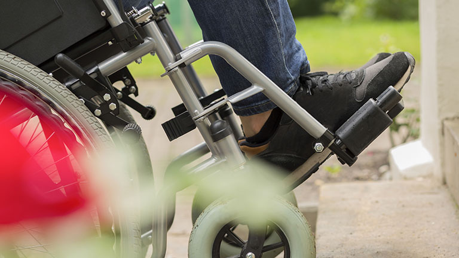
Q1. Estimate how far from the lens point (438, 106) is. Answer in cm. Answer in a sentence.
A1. The distance between the lens and point (438, 106) is 187 cm.

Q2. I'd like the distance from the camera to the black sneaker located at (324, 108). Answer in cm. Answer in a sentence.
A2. The distance from the camera to the black sneaker located at (324, 108) is 141 cm.

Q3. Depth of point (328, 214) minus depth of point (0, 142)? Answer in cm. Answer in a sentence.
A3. The difference in camera distance, point (328, 214) minus point (0, 142), is 48 cm.

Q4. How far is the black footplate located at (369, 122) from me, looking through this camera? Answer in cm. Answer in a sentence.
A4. The black footplate located at (369, 122) lies at roughly 136 cm from the camera.

